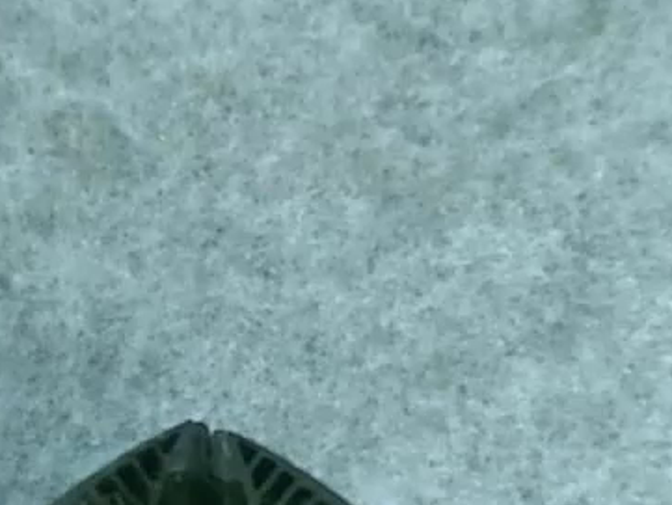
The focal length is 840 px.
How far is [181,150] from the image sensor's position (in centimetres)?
14.1

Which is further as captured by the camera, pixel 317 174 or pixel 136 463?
pixel 317 174

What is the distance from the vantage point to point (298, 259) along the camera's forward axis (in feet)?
0.457

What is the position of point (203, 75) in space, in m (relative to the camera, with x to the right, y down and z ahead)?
(-0.023, -0.030, 0.143)

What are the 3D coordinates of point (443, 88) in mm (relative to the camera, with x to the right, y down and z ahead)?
(18, -28, 147)

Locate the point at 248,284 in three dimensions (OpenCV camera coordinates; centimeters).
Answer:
(-1.4, 0.5, 13.8)

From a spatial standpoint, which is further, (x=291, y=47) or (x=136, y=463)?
(x=291, y=47)

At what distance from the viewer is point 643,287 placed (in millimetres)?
143

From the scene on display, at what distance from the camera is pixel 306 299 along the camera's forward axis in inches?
5.44

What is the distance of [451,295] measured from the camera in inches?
5.52

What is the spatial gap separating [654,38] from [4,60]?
4.37 inches

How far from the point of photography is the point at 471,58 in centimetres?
14.8

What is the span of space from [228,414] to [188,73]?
5.8 cm

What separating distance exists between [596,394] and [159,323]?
0.235 ft

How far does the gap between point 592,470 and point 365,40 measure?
0.264 ft

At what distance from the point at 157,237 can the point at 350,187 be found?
1.32 inches

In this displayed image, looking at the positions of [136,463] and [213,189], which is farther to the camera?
[213,189]

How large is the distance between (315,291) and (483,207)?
31 millimetres

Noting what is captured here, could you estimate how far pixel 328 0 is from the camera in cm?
14.8

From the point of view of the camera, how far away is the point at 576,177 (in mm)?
145

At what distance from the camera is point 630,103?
0.487ft
